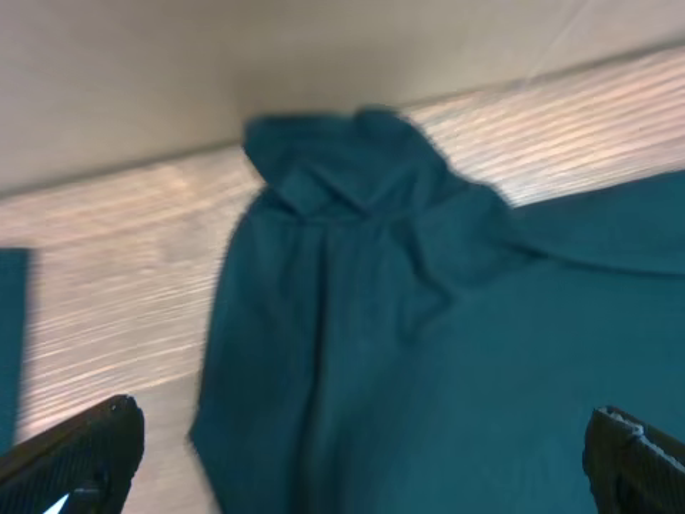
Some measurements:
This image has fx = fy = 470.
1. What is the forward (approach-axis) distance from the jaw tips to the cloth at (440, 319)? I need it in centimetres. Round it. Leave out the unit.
22
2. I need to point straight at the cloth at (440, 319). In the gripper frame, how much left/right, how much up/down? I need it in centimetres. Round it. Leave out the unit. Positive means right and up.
5, -12
